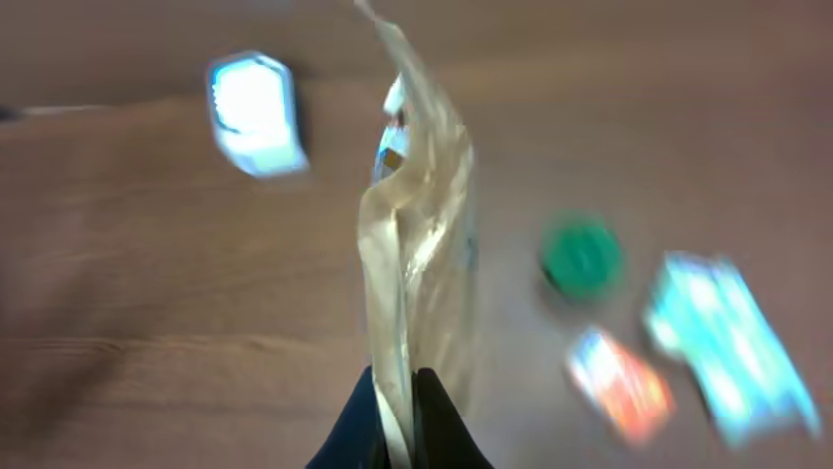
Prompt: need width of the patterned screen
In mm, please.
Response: No patterned screen in view, so I can't say.

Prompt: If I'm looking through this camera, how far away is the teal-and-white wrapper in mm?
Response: I'd estimate 372 millimetres.

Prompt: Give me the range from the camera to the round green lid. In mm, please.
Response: Maybe 354 millimetres.

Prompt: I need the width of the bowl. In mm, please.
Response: I can't see the bowl here.

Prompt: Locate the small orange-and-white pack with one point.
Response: x=622, y=384

